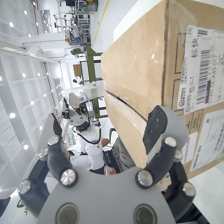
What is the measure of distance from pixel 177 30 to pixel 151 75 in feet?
0.143

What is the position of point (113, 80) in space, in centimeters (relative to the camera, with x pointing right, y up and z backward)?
(0.2, 7.8, -24.7)

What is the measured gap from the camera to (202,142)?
12.9cm

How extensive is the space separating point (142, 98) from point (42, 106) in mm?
6925

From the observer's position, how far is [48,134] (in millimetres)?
88

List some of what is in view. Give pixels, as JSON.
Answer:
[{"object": "clear tape", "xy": [86, 91]}]

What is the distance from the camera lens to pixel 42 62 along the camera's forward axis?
6108 mm

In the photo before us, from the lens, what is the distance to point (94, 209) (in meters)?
0.045

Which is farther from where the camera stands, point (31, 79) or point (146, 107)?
point (31, 79)

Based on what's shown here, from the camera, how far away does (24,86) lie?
4.522 metres

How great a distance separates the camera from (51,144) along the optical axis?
2.99 inches

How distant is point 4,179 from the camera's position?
3.152 meters

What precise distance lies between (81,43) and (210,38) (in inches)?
244.89

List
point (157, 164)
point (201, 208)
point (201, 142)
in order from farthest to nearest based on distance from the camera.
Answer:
point (201, 208) > point (201, 142) > point (157, 164)

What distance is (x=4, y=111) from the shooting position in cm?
361.1

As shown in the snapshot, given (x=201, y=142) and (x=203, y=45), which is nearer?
(x=203, y=45)

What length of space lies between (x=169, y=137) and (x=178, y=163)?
0.021 meters

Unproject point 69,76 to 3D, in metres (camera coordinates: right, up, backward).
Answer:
(-2.686, 2.243, -6.187)
